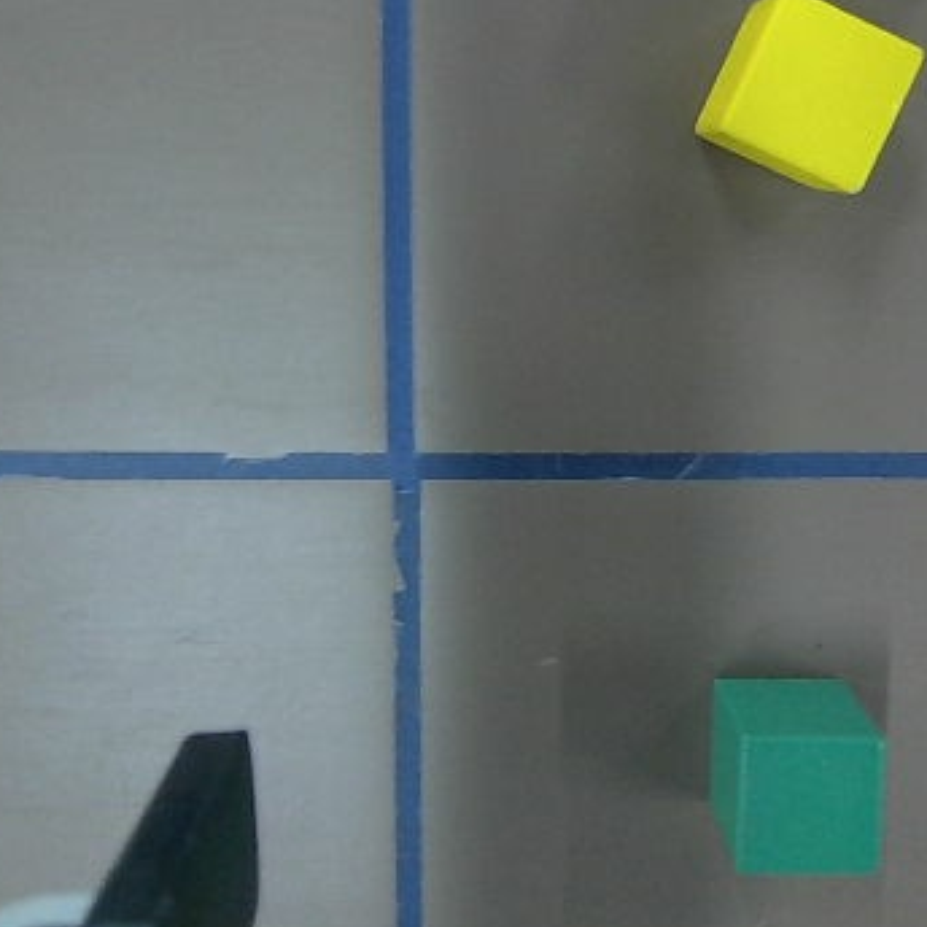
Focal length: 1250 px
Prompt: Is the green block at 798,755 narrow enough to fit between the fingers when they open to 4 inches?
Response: yes

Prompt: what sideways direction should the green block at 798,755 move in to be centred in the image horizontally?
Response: left

